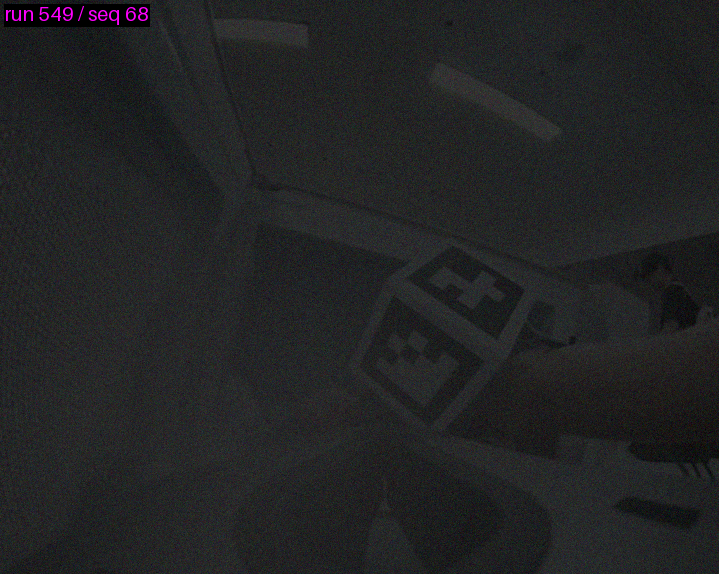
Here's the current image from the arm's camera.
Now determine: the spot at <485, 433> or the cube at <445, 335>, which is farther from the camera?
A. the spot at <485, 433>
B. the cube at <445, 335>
A
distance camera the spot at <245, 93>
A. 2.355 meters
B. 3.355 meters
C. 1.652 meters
B
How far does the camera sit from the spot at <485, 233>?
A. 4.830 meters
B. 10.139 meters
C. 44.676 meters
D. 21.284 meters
A
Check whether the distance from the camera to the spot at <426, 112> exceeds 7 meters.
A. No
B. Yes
A
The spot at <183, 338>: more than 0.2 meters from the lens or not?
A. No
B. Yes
A
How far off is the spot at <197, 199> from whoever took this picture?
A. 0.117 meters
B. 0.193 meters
A
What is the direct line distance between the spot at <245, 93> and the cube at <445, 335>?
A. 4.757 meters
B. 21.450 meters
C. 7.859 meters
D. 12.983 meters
A
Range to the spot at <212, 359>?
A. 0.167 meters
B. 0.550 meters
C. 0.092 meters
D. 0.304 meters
A
